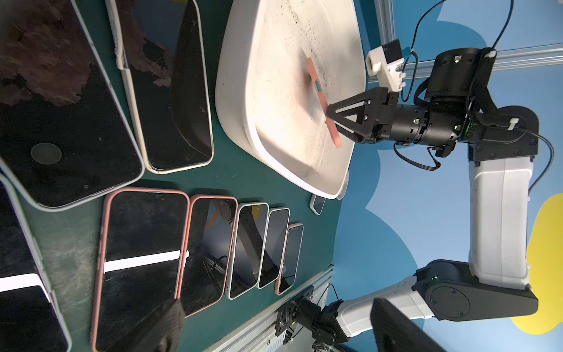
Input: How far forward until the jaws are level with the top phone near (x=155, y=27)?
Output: 14.8 centimetres
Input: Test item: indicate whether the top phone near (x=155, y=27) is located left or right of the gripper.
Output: Left
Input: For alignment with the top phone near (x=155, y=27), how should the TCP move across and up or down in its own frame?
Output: Left: 10.5 centimetres / up: 12.9 centimetres
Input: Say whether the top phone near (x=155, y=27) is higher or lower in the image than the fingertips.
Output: Higher
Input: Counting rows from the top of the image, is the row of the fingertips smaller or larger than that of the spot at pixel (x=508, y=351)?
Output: Smaller
